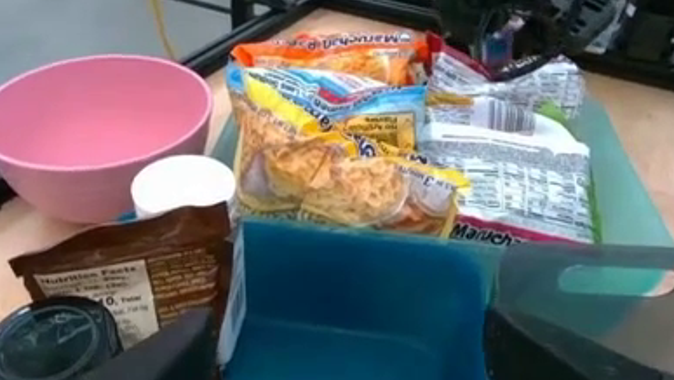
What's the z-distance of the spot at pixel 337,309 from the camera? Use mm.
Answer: Approx. 310 mm.
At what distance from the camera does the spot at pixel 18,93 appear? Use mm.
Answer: Approx. 382 mm.
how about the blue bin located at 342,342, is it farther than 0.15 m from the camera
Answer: Yes.
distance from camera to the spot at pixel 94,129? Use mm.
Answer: Approx. 420 mm.
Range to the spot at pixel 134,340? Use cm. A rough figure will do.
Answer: Approx. 22 cm.
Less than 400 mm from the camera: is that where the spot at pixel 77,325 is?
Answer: Yes.
